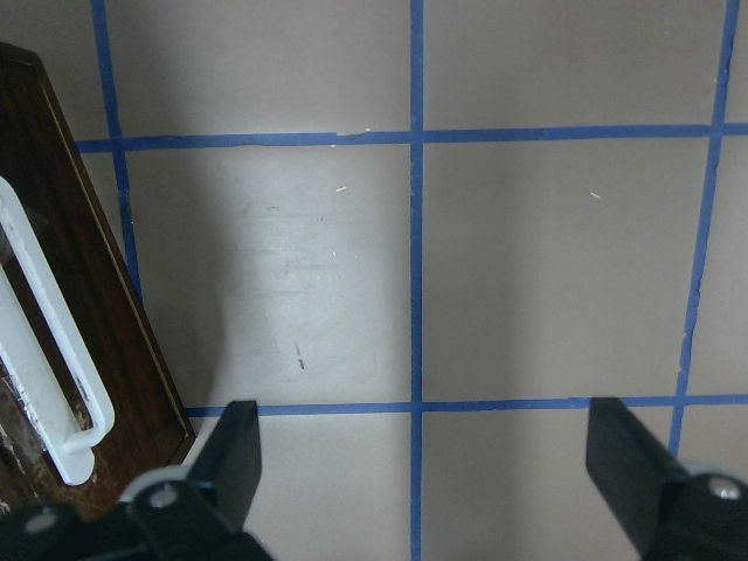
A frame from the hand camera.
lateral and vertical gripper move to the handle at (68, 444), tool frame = left: 0.196 meters / down: 0.088 meters
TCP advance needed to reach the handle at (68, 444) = 0.136 meters
